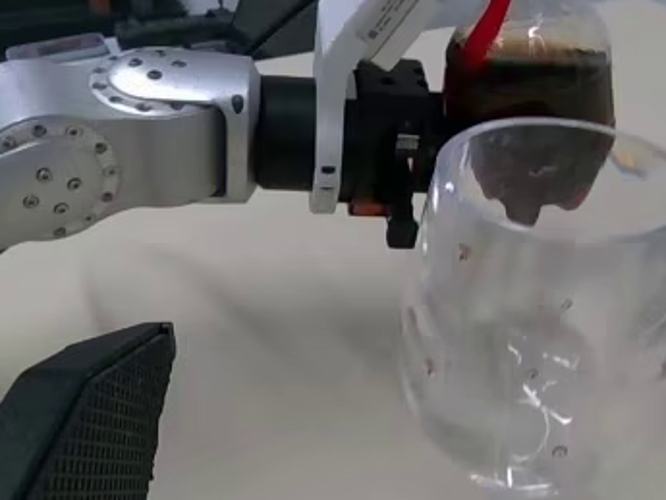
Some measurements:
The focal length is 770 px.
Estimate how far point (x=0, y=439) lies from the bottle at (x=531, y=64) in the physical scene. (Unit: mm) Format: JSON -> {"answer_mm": 236}
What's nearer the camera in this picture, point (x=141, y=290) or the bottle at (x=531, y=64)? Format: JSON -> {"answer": "bottle at (x=531, y=64)"}
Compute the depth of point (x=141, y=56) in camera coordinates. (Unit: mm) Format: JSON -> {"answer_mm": 299}
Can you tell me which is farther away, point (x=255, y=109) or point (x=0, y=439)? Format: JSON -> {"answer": "point (x=255, y=109)"}
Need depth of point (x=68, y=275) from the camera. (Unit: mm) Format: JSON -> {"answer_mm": 442}
